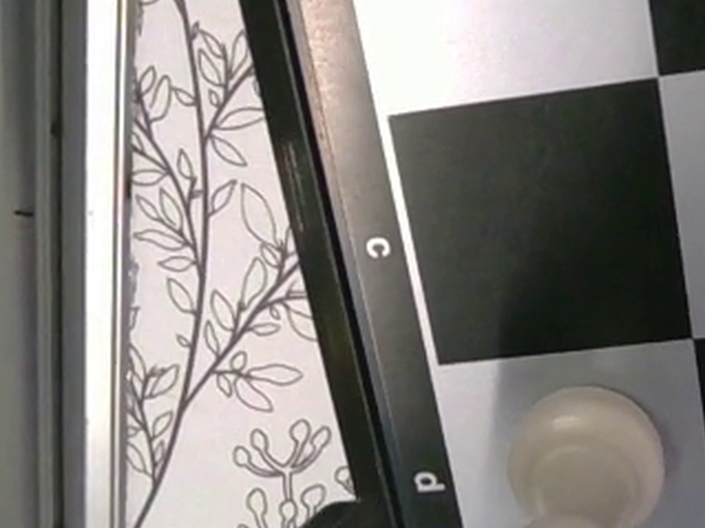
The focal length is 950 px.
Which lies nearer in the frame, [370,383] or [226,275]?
[370,383]

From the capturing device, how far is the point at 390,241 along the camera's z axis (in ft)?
0.381

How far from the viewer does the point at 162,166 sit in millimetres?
142

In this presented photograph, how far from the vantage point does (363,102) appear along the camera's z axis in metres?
0.112

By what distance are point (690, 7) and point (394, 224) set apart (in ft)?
0.140

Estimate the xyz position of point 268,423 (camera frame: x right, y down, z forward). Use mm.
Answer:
(-12, 23, 149)

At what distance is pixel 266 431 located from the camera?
0.492 feet

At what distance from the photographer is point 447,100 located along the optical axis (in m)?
0.109

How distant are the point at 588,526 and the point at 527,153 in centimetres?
4.2

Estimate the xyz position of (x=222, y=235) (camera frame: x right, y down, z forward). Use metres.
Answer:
(-0.017, -0.004, 0.142)

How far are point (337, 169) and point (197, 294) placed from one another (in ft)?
0.130

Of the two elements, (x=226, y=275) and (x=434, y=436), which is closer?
(x=434, y=436)

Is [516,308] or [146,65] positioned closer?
[516,308]

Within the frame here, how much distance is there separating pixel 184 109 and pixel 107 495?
0.078 m

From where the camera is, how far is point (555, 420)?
4.37 inches

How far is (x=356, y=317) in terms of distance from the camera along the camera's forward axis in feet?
0.398

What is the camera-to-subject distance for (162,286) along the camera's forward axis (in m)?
0.148

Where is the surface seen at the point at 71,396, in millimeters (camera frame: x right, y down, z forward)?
(-46, 22, 179)

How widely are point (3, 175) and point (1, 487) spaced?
52mm

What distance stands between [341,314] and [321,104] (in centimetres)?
2.6

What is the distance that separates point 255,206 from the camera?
139mm
